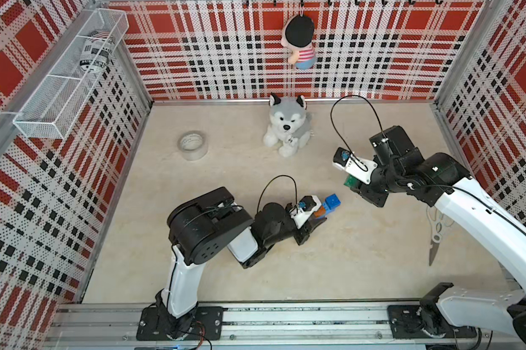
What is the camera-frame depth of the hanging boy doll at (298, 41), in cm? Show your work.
Edge pixels: (298, 14), (298, 68)
Real size: about 16.7 cm
Apparent size = 68 - 14 = 54 px
Focal length: about 310 px
Distance = focal length * real size / apparent size = 310 * 16.7 / 54 = 95.9 cm
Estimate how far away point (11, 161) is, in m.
0.650
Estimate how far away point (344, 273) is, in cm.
82.9
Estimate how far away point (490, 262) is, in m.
0.848
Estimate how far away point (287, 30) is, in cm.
93.7
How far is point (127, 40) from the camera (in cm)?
105.2
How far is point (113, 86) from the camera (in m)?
1.053
